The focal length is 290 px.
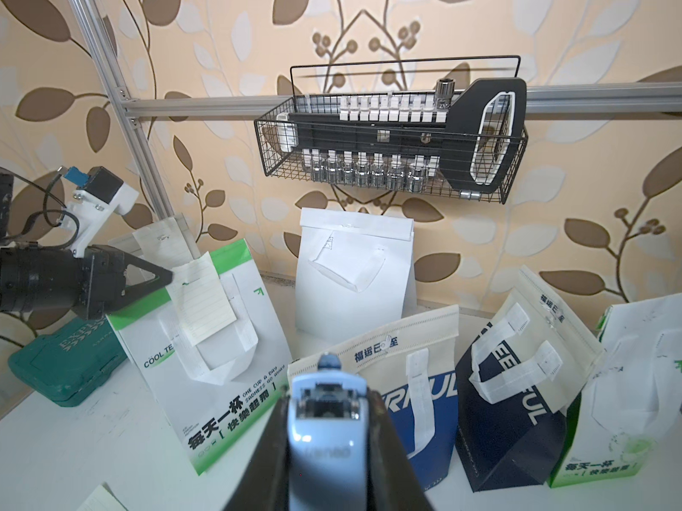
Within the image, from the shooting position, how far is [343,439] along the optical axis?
68 millimetres

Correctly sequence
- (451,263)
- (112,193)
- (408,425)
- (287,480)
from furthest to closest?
1. (451,263)
2. (408,425)
3. (112,193)
4. (287,480)

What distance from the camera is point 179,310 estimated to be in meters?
0.377

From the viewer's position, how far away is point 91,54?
59.8 cm

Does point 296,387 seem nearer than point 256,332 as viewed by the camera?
Yes

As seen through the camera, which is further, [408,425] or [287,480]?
[408,425]

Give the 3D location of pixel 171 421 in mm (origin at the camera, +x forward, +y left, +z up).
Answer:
(379, 231, -211)

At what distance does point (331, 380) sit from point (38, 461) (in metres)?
0.684

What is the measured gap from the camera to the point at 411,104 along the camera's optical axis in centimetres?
37.5

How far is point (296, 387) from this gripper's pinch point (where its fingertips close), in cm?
2.7

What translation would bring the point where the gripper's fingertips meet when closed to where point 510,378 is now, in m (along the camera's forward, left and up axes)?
(0.255, -0.201, -0.084)

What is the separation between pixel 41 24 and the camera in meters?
0.516

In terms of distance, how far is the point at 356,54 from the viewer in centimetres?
48.8

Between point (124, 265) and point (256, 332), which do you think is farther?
point (256, 332)

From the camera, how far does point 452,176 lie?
1.322 ft

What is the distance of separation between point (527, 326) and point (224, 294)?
39.1 centimetres

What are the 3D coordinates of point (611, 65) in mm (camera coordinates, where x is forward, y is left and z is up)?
(446, -397, 263)

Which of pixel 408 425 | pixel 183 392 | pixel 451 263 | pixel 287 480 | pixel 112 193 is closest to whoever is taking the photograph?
pixel 287 480

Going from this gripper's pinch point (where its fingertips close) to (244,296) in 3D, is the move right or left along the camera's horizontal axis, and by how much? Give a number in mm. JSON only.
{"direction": "left", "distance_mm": 147}

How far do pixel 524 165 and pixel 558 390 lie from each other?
15.04 inches

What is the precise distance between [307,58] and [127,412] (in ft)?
2.243

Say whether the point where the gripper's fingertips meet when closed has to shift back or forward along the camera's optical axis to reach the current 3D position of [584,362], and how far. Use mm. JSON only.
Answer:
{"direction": "forward", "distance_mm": 183}

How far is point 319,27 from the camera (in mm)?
477

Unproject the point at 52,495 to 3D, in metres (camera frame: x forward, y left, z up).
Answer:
(0.410, 0.437, -0.338)

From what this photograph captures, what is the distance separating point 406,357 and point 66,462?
57.5 cm

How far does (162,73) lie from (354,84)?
17.45 inches

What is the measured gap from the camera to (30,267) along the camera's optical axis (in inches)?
10.06
